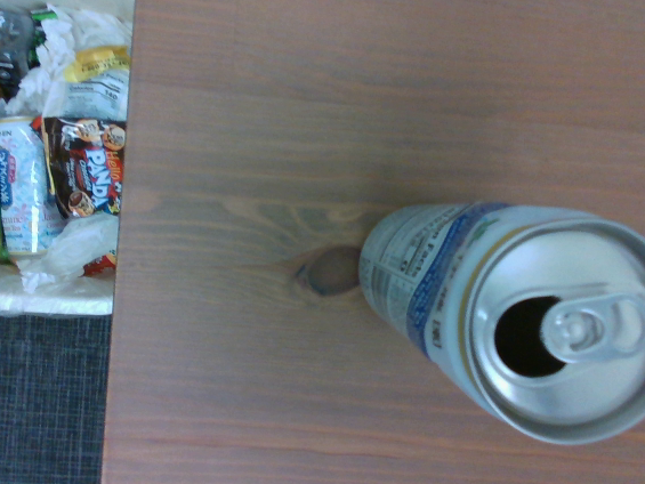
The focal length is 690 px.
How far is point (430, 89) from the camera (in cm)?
30.3
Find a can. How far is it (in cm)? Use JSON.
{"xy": [527, 322], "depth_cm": 17.3}
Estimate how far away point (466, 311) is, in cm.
17.9
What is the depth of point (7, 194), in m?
0.698
